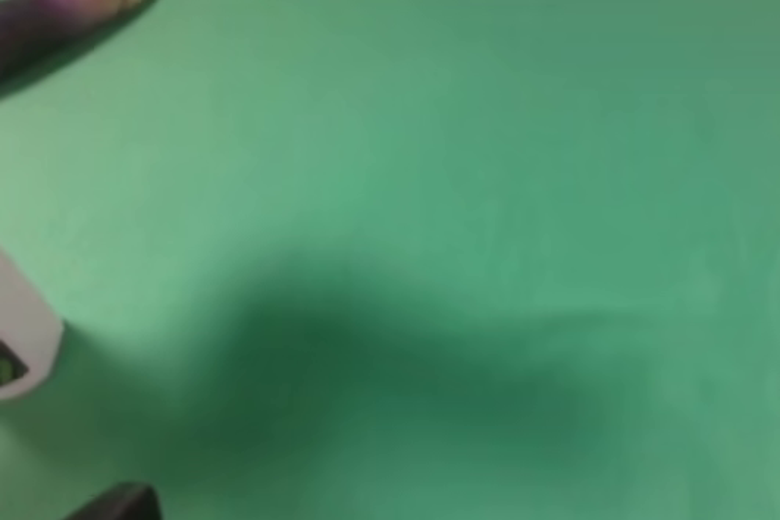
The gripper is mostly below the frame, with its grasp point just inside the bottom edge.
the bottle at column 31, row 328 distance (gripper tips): 359 millimeters
